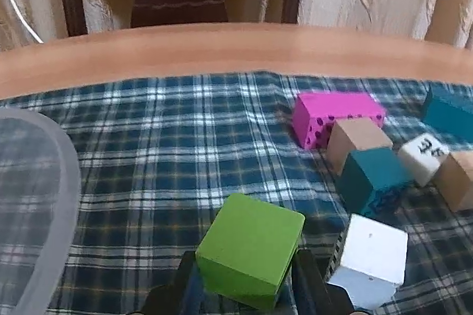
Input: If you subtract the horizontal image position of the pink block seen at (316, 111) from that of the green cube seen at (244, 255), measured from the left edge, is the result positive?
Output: no
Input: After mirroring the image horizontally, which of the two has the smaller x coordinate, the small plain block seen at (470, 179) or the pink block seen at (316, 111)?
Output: the small plain block
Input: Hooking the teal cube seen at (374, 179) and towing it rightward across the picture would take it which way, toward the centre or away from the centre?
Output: away from the centre
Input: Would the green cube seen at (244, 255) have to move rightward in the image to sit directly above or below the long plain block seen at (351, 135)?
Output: yes
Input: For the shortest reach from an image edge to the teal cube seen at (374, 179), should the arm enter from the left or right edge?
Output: right
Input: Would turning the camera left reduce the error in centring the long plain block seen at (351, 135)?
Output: no
